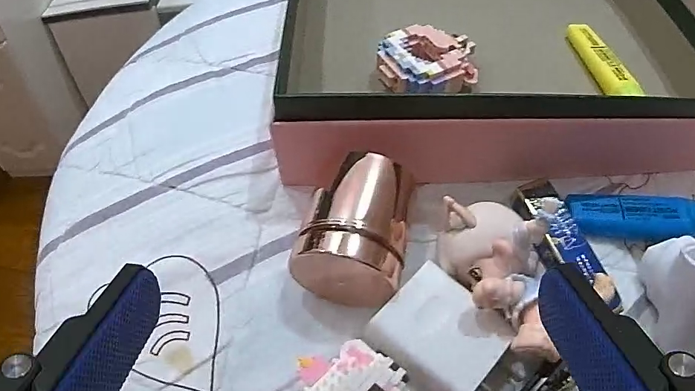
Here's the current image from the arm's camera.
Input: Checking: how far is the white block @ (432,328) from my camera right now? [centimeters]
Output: Approx. 16.4 cm
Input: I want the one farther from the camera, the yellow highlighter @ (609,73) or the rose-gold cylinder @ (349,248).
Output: The yellow highlighter
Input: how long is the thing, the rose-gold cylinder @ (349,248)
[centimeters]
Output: Approx. 6.6 cm
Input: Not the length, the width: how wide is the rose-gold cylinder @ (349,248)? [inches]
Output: Approx. 1.6 in
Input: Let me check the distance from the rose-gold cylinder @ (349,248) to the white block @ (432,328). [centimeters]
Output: Approx. 4.6 cm
